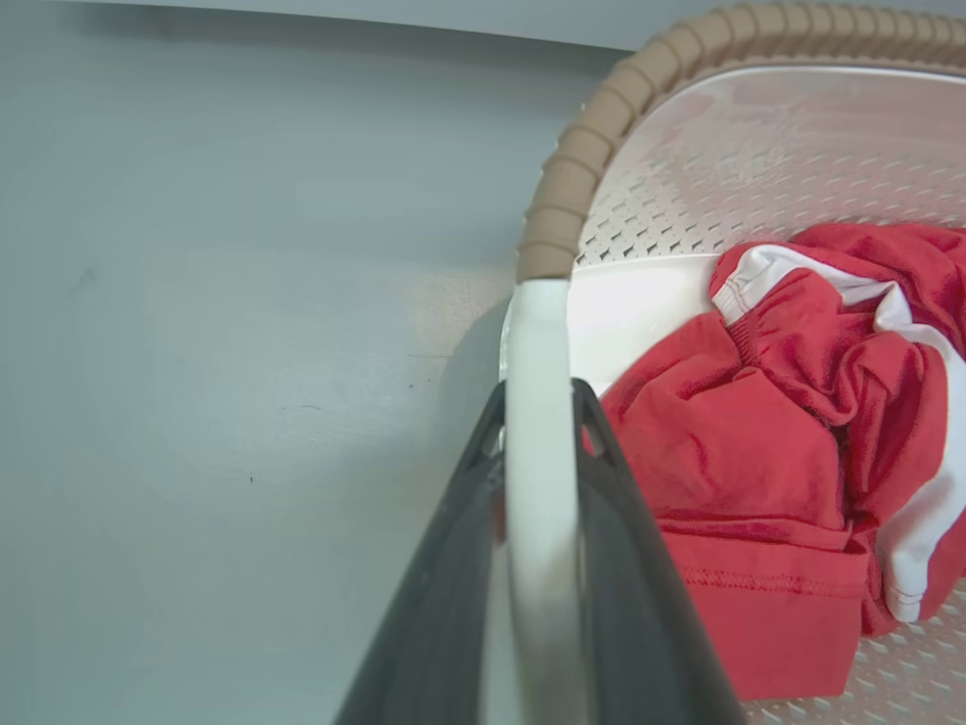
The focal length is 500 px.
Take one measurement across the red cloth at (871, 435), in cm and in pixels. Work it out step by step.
Actual size: about 16.7 cm
Opposite edges: (782, 243), (946, 596)
Apparent size = sqrt((946 - 782)^2 + (596 - 243)^2) = 389 px
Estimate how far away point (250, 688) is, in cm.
19.4
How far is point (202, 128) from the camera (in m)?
0.21
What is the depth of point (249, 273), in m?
0.21
